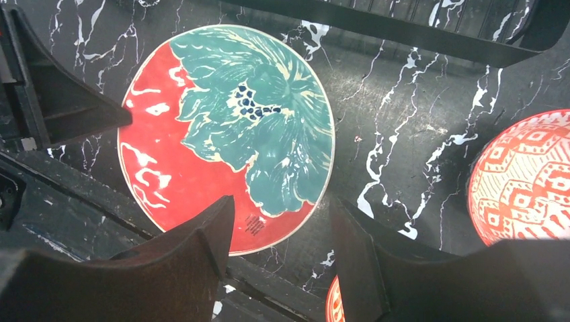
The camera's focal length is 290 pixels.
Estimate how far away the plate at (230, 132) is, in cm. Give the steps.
Real size ≈ 21.2 cm
Opposite edges: (124, 99), (329, 173)
Size in pixels = sqrt((329 - 124)^2 + (173 - 99)^2) = 218 px
Distance = focal length * real size / size in pixels = 290 * 21.2 / 218 = 28.2 cm
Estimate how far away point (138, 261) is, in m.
0.07
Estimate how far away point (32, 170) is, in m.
0.35
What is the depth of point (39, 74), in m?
0.21
